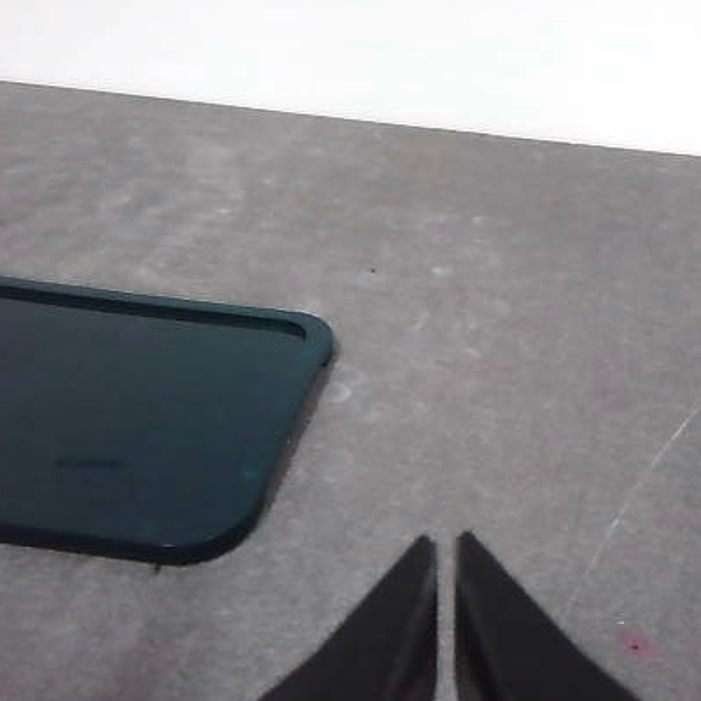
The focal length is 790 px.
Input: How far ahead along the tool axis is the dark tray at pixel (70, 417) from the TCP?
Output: 7.5 in
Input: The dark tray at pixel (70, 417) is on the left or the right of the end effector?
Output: left
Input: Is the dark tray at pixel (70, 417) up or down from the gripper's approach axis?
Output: down
